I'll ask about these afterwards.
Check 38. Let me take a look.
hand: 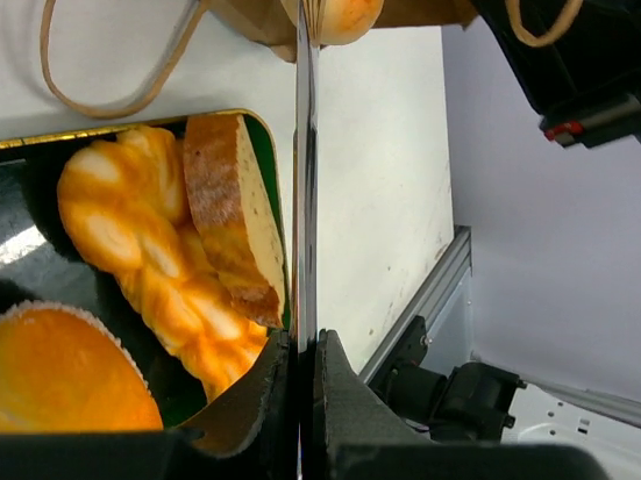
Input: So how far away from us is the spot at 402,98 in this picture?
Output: 486 mm
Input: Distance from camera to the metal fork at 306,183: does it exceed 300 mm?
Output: no
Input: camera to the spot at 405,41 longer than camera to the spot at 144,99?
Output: yes
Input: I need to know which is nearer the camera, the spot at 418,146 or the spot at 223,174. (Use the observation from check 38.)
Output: the spot at 223,174
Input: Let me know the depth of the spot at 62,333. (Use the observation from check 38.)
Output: 176 mm
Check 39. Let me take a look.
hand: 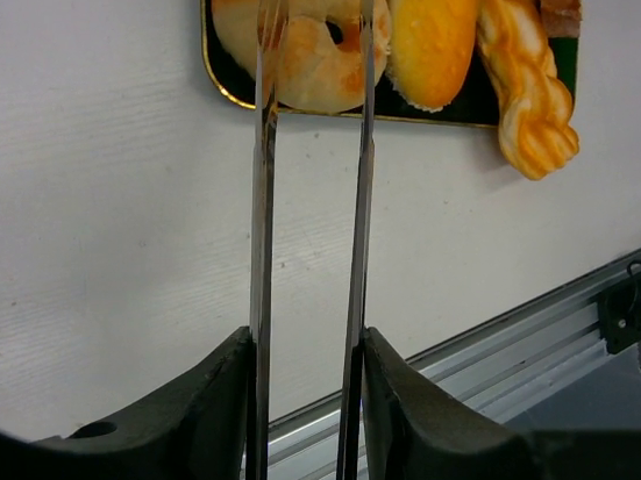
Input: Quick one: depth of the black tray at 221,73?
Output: 271 mm
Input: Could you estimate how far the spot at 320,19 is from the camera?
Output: 265 mm
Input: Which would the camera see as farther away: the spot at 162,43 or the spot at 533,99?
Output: the spot at 533,99
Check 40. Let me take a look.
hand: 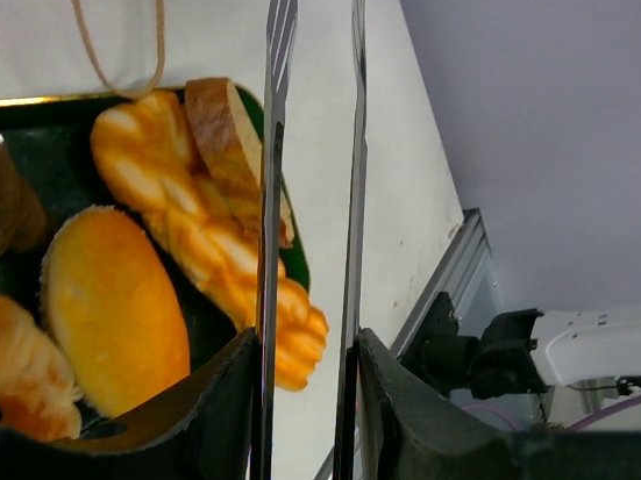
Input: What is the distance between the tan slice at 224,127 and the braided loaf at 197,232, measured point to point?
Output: 68 mm
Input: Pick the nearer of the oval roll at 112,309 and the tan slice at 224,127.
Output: the oval roll
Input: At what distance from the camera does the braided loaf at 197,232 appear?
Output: 284 mm
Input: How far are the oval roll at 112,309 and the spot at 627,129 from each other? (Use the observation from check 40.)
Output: 640 mm
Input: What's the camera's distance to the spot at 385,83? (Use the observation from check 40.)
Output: 549 mm
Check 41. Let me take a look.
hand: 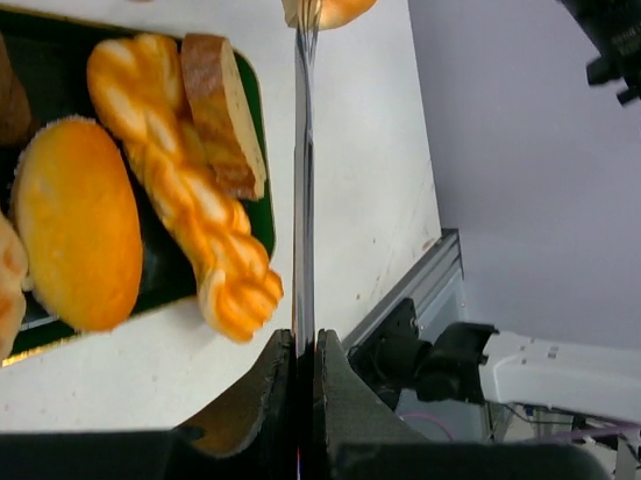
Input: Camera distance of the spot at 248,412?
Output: 82 mm
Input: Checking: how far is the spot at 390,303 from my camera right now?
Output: 608 mm
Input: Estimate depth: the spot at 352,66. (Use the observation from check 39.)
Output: 273 mm
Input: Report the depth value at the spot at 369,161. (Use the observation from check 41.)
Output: 561 mm
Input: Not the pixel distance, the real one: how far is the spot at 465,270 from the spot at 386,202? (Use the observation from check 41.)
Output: 289 mm
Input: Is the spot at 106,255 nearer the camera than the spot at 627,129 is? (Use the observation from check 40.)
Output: yes
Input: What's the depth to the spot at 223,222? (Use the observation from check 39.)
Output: 298 mm
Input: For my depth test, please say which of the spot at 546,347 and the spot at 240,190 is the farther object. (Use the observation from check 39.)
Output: the spot at 546,347
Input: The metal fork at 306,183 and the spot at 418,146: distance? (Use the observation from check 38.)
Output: 431 mm
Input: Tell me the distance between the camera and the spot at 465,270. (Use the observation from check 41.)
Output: 803 mm
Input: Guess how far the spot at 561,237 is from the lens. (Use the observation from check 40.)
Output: 702 mm
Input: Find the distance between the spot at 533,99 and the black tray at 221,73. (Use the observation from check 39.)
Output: 230 mm
